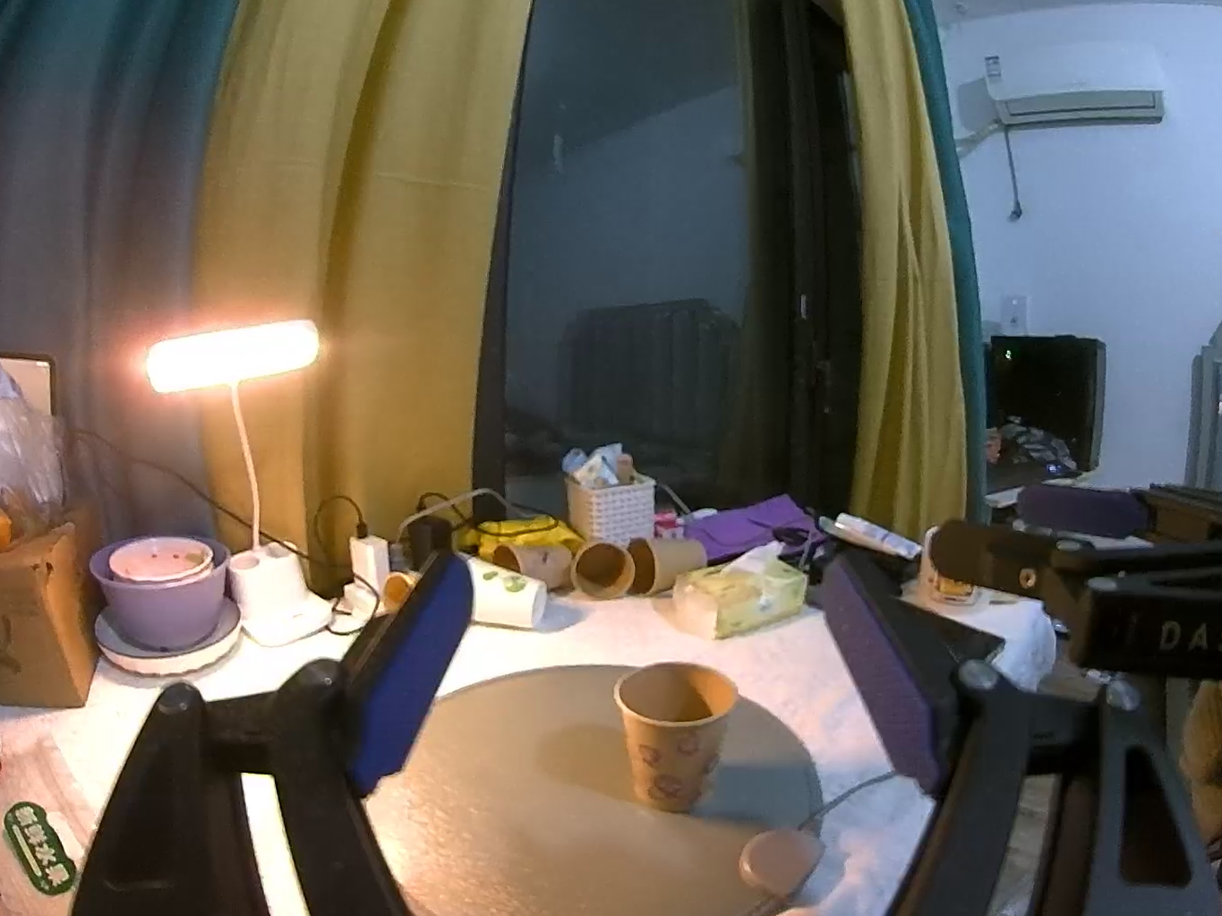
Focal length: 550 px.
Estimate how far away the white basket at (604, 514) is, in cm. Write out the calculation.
Real size ≈ 11.5 cm
Opposite edges: (569, 512), (654, 508)
Size in pixels = √((654 - 569)² + (512 - 508)²) = 85 px
Depth = focal length × real size / size in pixels = 550 × 11.5 / 85 = 74.4 cm
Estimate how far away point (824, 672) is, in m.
0.449
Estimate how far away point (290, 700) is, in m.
0.065
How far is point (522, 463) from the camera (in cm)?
83.0
